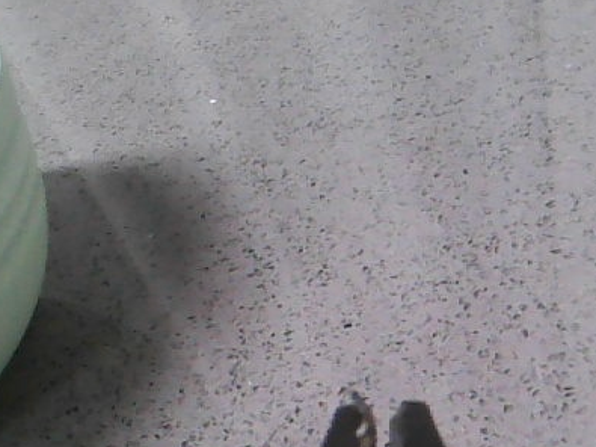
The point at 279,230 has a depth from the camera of 29.5 cm.
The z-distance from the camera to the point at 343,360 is 23.4 cm.
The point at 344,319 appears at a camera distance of 24.8 cm.
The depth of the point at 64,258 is 32.1 cm.
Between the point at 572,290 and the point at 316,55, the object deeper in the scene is the point at 316,55.
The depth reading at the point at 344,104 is 35.6 cm.
